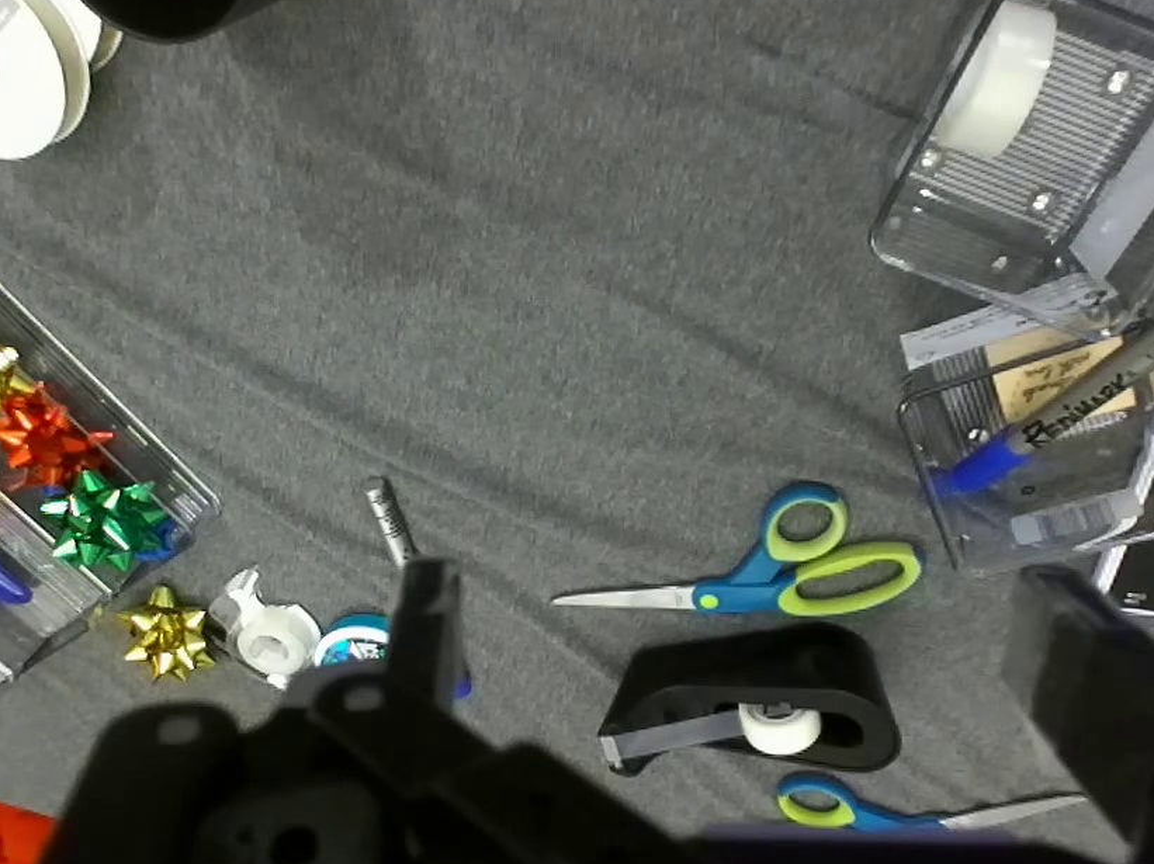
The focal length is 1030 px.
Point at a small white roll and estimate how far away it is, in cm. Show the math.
Position in the image: (991, 101)
Endpoints: (967, 64), (1035, 100)
Apparent span = √((1035 − 967)² + (100 − 64)²) = 77 px
Physical span ≈ 2.9 cm
Distance = focal length × physical span ÷ apparent span = 1030 × 2.9 ÷ 77 = 38.8 cm
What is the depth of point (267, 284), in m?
0.54
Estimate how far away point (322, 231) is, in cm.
51.9
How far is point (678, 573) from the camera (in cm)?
59.5
